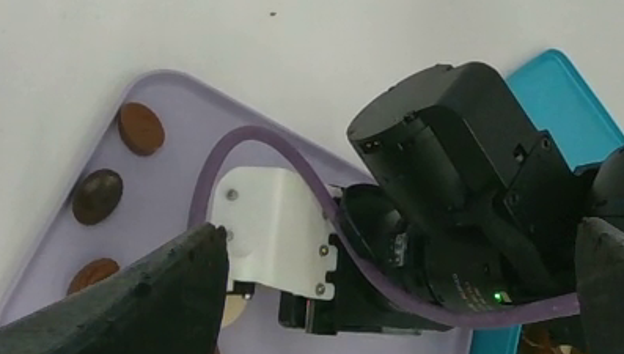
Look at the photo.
> Can you tell me whether point [88, 92] or point [425, 81] is closer to the camera?
point [425, 81]
> Please report the distance between the lens and point [382, 118]. Report lengths in centimetres. Just the number.
28.4
> What is the distance between the camera and point [569, 279] (centimetres)? Just the number.
26.7
> what is distance between point [569, 279] and point [511, 210]
Report lengths in centimetres. Just the number.
3.9
> Depth estimate for point [511, 210], please. Report lengths in centimetres. Just the number.
26.2
> how far away is point [38, 36] from the camera in this shot
Report lengths in centimetres. Just the number.
46.7
